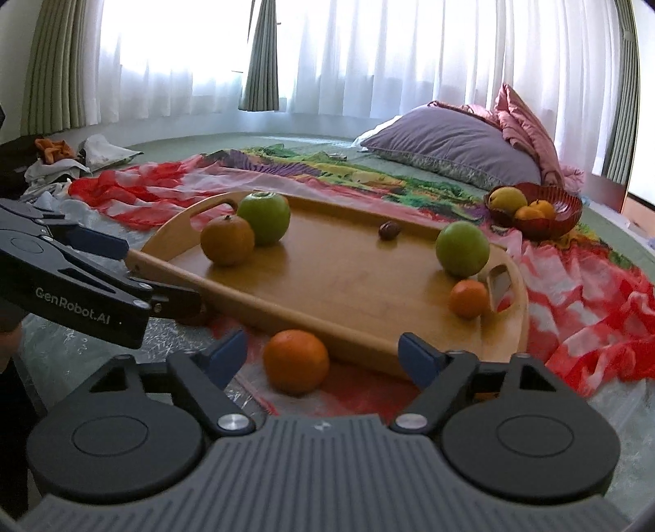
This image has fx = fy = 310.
[request] is the orange seen at x=297, y=361 thinner than 0.052 m across
A) No B) Yes
[reply] B
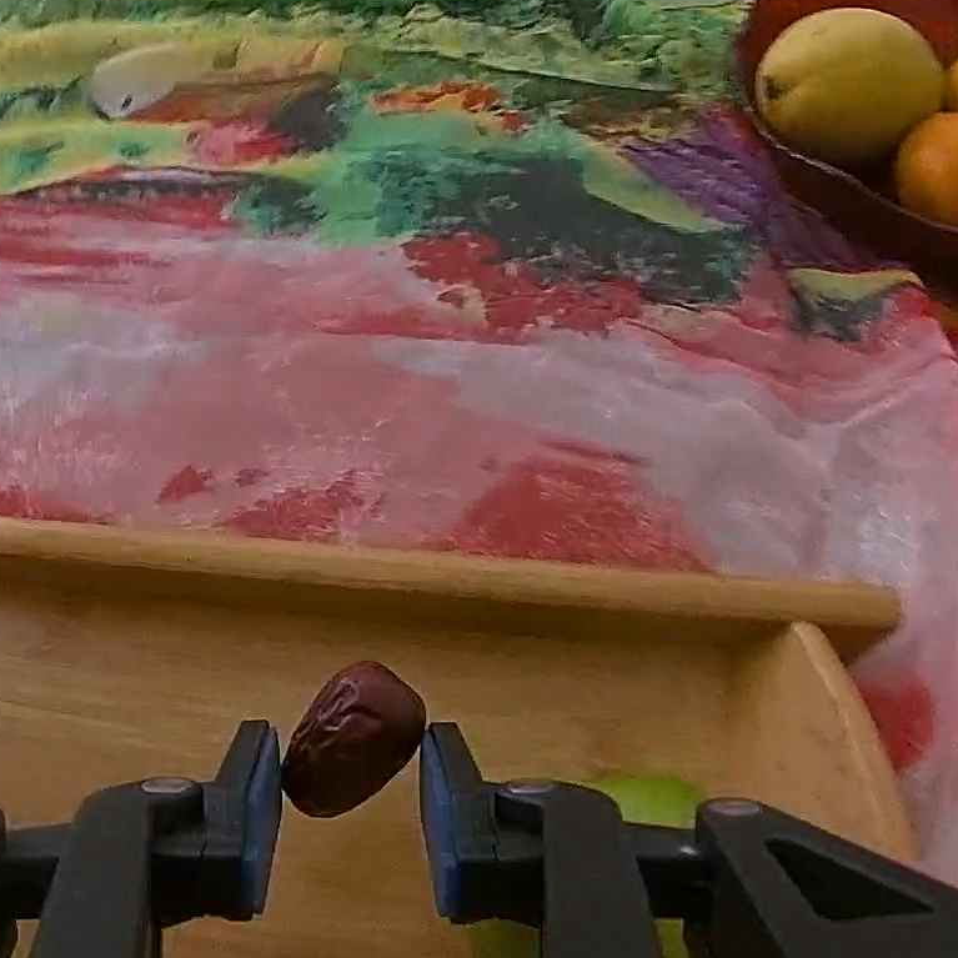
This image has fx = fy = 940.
[request] is the brown date thinner than 0.03 m across
A) Yes B) No
[reply] A
